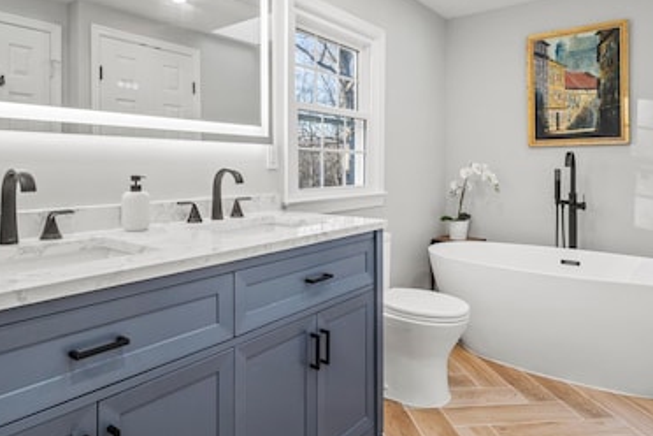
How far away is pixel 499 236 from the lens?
406 centimetres

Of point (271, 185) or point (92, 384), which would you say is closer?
point (92, 384)

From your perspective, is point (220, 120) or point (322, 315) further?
point (220, 120)

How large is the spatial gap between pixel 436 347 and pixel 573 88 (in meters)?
2.31

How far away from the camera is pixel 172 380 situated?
1193 mm

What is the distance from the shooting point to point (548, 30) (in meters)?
3.74

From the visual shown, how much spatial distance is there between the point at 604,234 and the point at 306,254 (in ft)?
9.27

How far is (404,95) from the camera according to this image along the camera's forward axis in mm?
3571

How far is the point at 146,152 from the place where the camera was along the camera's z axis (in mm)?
1815

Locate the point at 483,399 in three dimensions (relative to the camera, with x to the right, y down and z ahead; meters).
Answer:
(0.79, 0.92, 2.70)

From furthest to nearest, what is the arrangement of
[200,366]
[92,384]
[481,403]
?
[481,403] → [200,366] → [92,384]

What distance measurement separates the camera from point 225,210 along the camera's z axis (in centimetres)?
212

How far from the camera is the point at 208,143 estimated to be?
205cm

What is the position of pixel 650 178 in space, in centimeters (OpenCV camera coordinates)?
(213, -28, 347)

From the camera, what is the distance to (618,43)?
349cm

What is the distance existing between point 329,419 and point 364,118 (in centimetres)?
197

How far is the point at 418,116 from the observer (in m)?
3.78

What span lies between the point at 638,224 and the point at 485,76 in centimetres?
151

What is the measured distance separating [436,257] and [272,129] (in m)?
1.54

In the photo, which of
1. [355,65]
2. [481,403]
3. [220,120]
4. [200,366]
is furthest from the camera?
[355,65]

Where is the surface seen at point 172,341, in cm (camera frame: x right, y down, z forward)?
(-37, 29, 119)

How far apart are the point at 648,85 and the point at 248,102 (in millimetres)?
2800

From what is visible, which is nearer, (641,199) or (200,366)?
(200,366)
